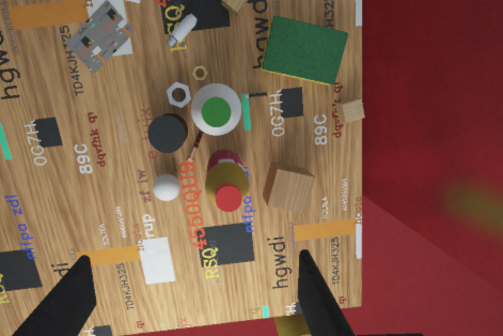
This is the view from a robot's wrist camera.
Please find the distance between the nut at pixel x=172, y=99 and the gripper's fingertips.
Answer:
around 40.9cm
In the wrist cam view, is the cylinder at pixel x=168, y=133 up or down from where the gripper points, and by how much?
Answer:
up by 1.2cm
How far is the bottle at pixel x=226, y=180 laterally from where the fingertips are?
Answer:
right by 1.4cm
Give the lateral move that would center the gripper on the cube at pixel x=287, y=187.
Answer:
right by 10.5cm
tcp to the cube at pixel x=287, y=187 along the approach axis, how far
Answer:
around 36.2cm
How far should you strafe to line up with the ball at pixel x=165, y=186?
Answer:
left by 7.5cm
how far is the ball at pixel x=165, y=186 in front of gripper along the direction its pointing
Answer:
around 37.6cm
